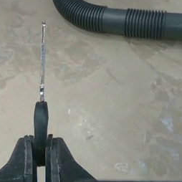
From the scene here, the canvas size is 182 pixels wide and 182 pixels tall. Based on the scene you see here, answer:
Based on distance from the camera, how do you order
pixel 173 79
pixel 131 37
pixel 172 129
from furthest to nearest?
pixel 131 37 → pixel 173 79 → pixel 172 129

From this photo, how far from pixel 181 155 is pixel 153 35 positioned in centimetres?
19.4

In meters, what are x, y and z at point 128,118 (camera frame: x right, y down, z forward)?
(0.052, 0.039, 0.458)

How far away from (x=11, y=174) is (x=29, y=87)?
422 millimetres

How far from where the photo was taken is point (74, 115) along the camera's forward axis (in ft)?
1.53

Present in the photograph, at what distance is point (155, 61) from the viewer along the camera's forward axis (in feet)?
1.67

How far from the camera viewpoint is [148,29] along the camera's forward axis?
0.51m

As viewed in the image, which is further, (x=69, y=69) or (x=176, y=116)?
(x=69, y=69)

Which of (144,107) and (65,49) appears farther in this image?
(65,49)

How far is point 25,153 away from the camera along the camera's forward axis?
112 mm

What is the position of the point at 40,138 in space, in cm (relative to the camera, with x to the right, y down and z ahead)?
(-2.1, 2.0, 12.7)

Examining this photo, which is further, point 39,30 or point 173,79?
point 39,30

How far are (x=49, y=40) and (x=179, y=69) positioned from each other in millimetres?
226

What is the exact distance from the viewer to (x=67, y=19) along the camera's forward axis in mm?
585

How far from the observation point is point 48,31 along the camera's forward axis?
0.57m

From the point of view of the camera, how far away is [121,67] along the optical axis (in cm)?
51.0

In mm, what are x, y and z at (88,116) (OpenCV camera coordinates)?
(-5, 37, 465)

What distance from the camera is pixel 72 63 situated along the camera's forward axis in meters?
0.52

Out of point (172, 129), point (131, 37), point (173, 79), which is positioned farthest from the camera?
point (131, 37)

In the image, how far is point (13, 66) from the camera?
1.752 feet

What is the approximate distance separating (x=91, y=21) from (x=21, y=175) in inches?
18.33

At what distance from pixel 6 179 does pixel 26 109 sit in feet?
1.32

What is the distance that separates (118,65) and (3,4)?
293 mm
